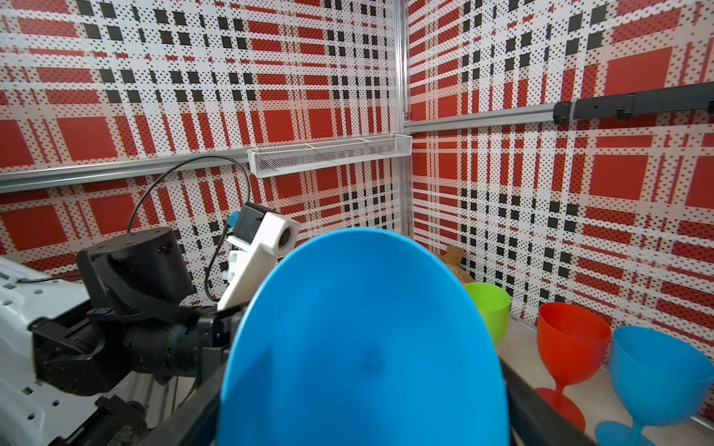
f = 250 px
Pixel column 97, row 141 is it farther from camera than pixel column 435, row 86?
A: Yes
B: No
B

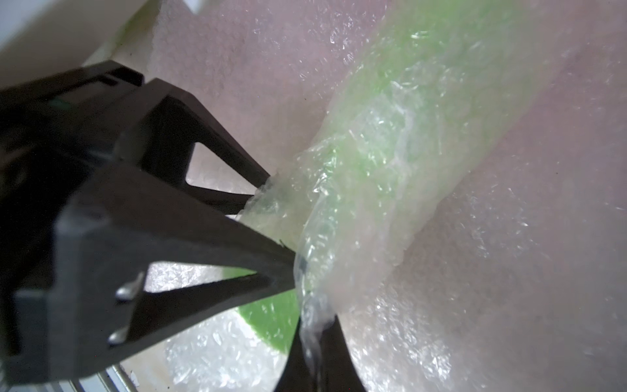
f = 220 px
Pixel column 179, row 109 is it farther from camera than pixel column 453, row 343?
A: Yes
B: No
B

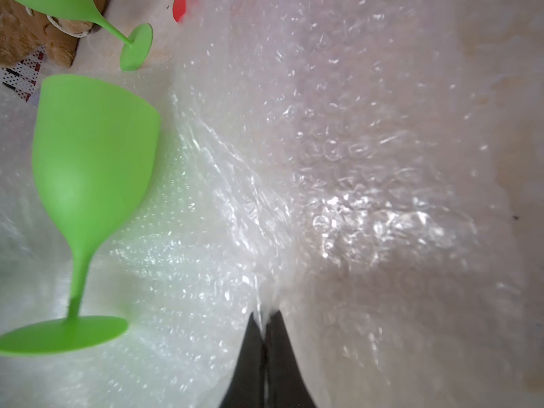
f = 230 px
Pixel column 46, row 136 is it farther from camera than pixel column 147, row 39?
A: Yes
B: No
B

